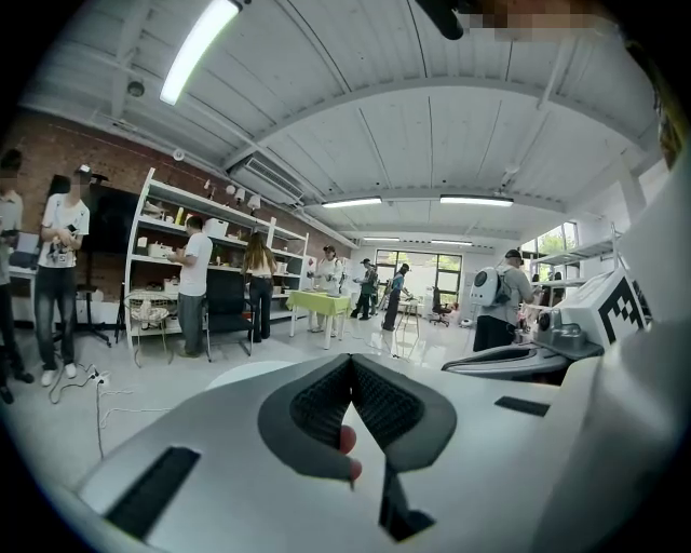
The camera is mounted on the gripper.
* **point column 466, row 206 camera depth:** 291.4 cm
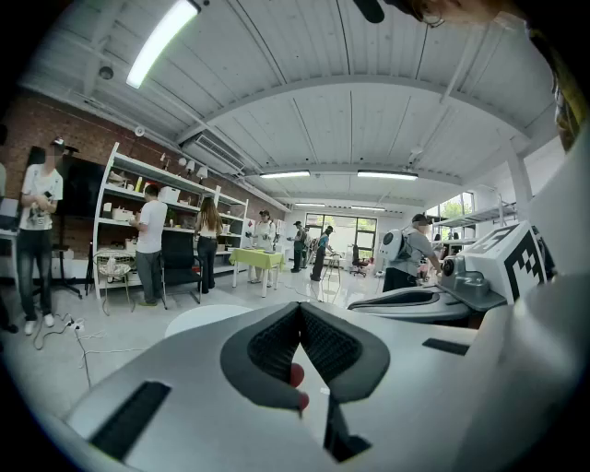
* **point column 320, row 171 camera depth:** 304.4 cm
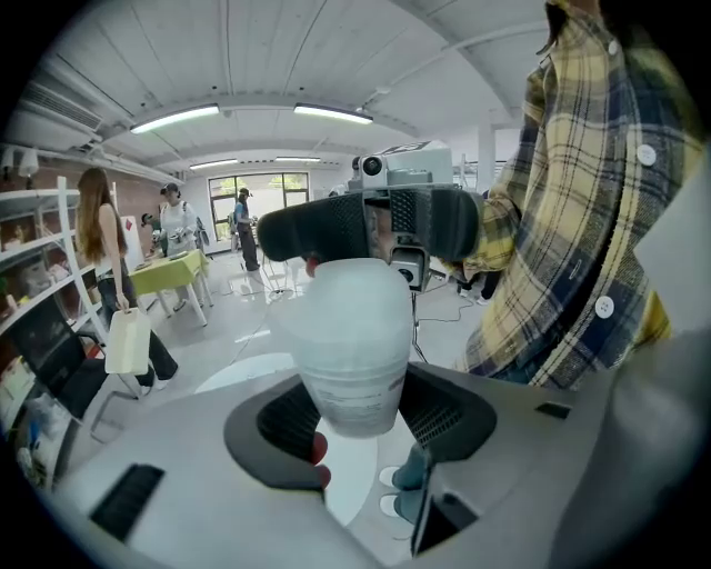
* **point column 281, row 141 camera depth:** 319.1 cm
